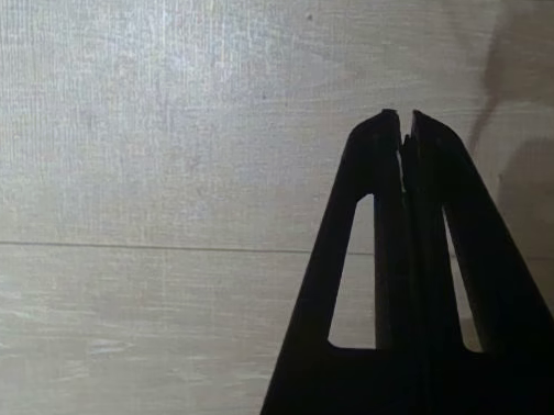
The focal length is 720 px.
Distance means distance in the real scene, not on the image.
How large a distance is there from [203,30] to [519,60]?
22.8 centimetres

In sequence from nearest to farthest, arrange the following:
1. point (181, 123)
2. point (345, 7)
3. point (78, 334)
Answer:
1. point (345, 7)
2. point (181, 123)
3. point (78, 334)

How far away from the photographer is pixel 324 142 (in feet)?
1.735

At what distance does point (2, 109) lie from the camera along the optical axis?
0.548m

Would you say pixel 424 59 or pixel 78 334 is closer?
pixel 424 59

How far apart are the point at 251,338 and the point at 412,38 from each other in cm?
26.6

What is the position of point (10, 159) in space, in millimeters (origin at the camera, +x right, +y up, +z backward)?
(-199, 37, -559)

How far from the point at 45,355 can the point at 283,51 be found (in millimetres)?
314

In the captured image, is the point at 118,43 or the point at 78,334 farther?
the point at 78,334

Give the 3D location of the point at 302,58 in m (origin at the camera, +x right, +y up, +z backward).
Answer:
(0.020, 0.108, -0.513)

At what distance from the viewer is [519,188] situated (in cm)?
52.4

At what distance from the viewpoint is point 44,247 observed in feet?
1.896

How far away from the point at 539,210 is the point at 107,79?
33.6cm

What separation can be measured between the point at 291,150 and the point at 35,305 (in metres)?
0.243

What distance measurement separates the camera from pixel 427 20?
1.625 feet

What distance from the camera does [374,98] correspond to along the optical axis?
51.5 cm

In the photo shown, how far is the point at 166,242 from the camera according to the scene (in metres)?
0.565

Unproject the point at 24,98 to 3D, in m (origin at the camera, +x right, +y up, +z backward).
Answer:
(-0.184, 0.082, -0.544)

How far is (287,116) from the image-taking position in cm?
52.7

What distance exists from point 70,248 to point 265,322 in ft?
0.531

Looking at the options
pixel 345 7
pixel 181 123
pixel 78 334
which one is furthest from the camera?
pixel 78 334

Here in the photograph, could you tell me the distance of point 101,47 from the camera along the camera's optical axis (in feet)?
1.727
